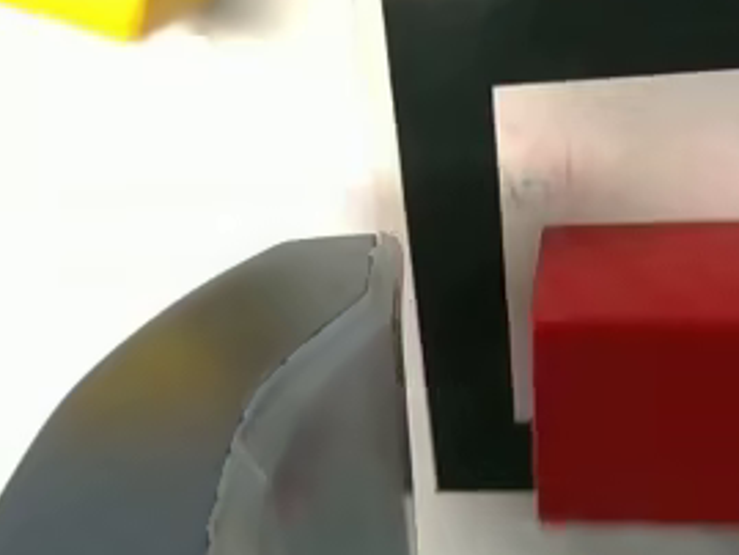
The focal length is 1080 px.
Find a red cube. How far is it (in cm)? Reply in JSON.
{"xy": [660, 322], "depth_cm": 16.6}
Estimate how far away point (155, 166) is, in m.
0.208
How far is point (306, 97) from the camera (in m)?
0.197
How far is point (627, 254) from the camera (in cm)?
18.7
